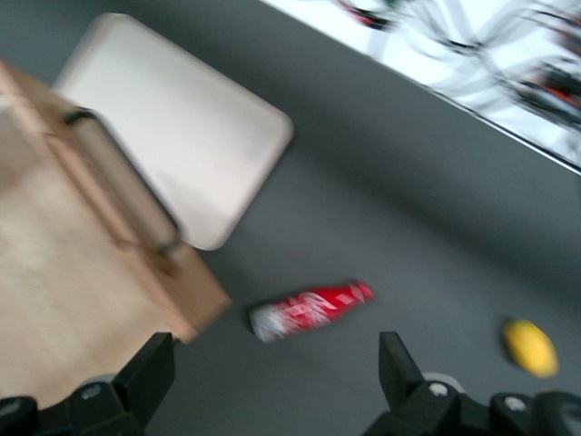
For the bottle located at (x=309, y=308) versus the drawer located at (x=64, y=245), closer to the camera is the drawer.
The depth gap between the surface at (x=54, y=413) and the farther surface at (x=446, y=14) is 486 mm.
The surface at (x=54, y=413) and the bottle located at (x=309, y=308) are 476 mm apart.
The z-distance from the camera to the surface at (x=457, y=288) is 587 mm.
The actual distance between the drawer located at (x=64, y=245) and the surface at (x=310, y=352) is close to 408 mm.
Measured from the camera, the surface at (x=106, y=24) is 596 mm away.
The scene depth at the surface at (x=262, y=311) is 573 mm.
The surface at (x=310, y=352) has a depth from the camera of 592 mm.
